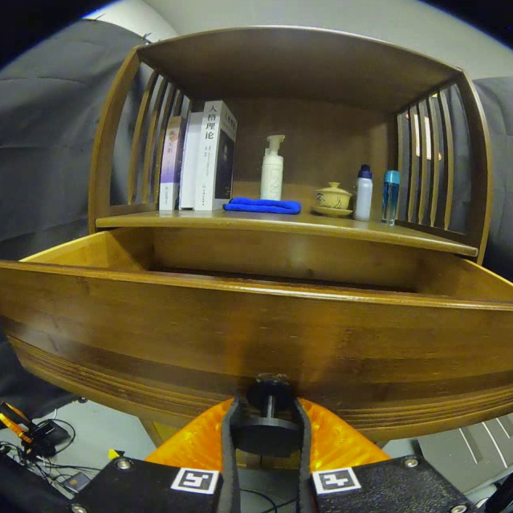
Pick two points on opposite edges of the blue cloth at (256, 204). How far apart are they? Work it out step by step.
True span: about 13.9 cm
Edge pixels: (226, 203), (301, 207)
Span in the image = sqrt((301 - 226)^2 + (207 - 203)^2) = 75 px
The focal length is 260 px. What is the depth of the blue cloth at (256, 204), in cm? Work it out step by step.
Distance from the camera = focal length * true span / span in the image = 260 * 13.9 / 75 = 48.2 cm
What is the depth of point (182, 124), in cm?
38.9
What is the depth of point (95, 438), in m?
0.609
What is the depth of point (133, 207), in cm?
38.2
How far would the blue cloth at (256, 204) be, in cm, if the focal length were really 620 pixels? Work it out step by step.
Distance from the camera = focal length * true span / span in the image = 620 * 13.9 / 75 = 114.9 cm
